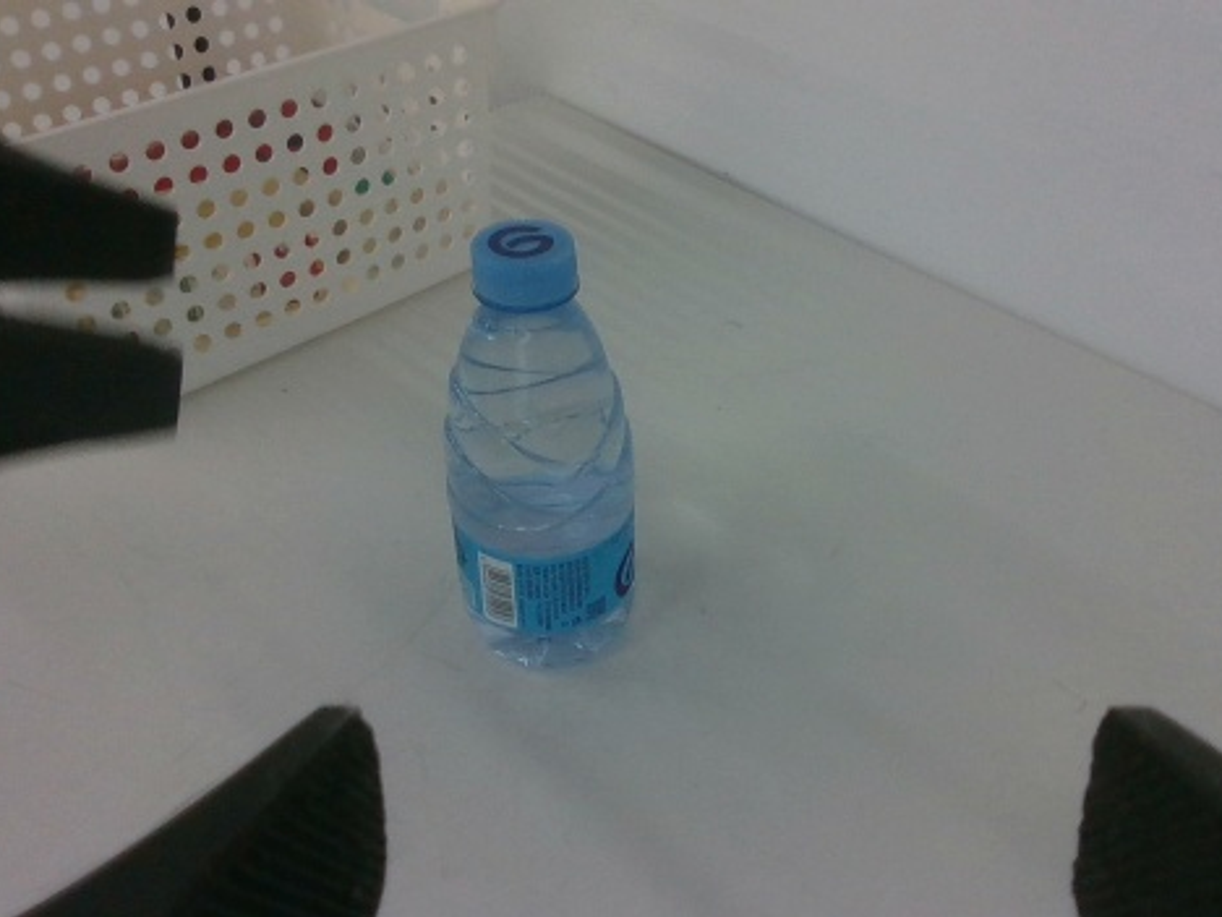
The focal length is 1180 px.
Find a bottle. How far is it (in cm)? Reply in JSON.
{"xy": [541, 455], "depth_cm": 37.3}
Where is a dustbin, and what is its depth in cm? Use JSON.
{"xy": [236, 158], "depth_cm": 50.3}
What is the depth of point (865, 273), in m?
0.674
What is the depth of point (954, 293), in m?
0.660
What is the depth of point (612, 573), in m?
0.414
